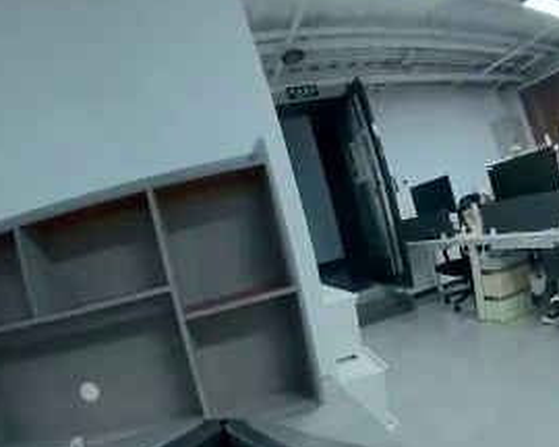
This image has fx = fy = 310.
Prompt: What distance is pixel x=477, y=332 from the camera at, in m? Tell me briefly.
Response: Depth: 2.40 m.

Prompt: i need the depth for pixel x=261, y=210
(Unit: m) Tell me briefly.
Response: Close to 0.77 m.

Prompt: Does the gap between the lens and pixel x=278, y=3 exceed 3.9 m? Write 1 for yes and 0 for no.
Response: 0

